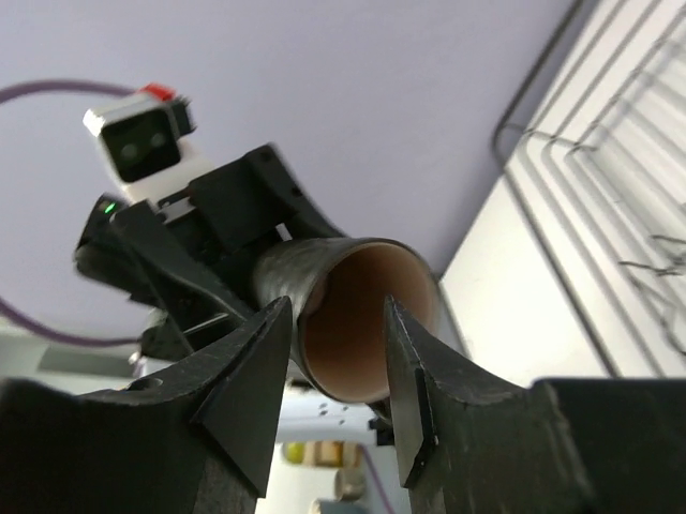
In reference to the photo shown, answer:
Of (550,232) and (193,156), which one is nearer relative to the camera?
(193,156)

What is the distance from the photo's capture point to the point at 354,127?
0.634 m

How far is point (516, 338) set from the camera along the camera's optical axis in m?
0.549

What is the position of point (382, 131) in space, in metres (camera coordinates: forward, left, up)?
(0.641, -0.047, 0.189)

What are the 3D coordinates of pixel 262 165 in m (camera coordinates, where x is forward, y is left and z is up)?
(0.266, 0.057, 0.057)

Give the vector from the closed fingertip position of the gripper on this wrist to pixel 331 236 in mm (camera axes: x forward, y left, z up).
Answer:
(85, 6, 29)

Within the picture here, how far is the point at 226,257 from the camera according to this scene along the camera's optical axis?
0.262m

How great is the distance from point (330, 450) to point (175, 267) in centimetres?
85.2

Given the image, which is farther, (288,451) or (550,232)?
(288,451)

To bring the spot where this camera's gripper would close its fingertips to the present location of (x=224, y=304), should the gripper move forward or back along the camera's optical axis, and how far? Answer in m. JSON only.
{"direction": "forward", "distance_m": 0.051}

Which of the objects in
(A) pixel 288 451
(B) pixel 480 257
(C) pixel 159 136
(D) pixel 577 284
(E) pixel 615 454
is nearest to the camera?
(E) pixel 615 454

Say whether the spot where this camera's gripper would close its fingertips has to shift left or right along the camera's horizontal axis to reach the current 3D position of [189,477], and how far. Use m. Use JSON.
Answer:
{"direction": "left", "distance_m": 0.019}

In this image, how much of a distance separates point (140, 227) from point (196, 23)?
42.1cm

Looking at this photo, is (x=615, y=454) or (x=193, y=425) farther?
(x=193, y=425)

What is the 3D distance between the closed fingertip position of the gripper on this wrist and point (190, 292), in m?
0.116

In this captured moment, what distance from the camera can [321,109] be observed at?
2.012 ft

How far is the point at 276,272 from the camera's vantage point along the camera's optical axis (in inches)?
7.86

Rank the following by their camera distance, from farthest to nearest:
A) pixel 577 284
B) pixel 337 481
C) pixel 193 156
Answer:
pixel 337 481, pixel 577 284, pixel 193 156

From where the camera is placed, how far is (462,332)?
0.680 m

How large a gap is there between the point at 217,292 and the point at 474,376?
6.11 inches

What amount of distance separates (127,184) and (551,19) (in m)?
0.583

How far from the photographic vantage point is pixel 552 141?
554mm

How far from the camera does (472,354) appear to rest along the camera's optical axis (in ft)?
2.098

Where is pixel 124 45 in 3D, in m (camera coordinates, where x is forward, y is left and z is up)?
(0.535, 0.291, 0.269)

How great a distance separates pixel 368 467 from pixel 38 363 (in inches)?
28.52

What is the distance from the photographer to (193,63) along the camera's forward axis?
0.555 m

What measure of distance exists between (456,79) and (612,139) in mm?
236
